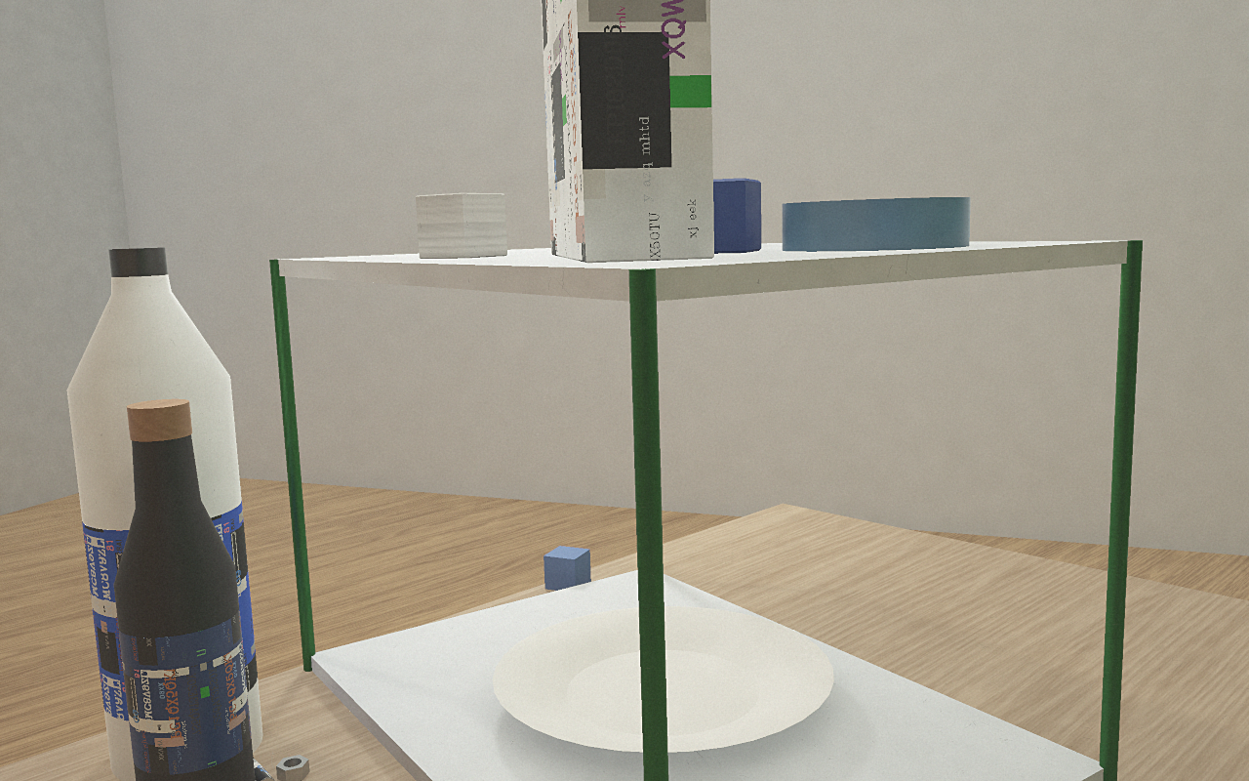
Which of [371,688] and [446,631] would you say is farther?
[446,631]

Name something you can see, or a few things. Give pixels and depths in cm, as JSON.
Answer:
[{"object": "block", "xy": [462, 226], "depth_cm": 57.7}]

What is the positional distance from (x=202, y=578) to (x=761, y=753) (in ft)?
1.066

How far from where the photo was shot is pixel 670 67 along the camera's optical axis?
0.429 meters

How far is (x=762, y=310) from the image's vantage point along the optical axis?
10.958 ft

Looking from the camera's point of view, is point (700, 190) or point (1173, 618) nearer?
point (700, 190)

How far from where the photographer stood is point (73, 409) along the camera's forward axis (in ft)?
1.900

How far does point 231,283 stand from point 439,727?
3.833m

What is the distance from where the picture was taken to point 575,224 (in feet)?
1.533

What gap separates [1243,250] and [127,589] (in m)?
3.048

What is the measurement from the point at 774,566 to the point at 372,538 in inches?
102.78

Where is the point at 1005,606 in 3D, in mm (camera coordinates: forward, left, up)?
(839, -311, -176)

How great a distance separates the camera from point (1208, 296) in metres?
2.866

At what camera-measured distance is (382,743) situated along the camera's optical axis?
641mm

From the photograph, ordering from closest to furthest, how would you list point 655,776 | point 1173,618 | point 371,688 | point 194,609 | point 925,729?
point 655,776 → point 194,609 → point 925,729 → point 371,688 → point 1173,618

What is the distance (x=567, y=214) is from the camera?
0.498 meters

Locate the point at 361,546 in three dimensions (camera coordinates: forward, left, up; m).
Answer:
(3.278, 0.838, -0.496)

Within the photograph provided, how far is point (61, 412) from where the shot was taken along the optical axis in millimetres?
4016
